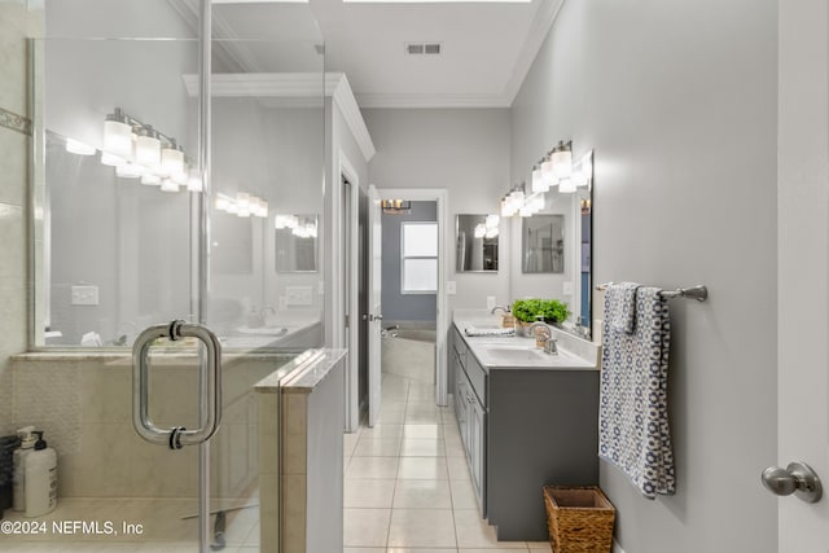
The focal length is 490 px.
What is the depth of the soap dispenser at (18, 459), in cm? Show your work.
Opposite edges: (29, 425), (14, 510)
Real size ≈ 13.6 cm
Size in the image = √((29 − 14)² + (510 − 425)²) = 86 px
Depth = focal length × real size / size in the image = 490 × 13.6 / 86 = 77.5 cm
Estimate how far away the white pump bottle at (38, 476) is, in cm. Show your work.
Opposite edges: (40, 434), (40, 516)
Real size ≈ 13.6 cm
Size in the image = 516 − 434 = 82 px
Depth = focal length × real size / size in the image = 490 × 13.6 / 82 = 81.3 cm
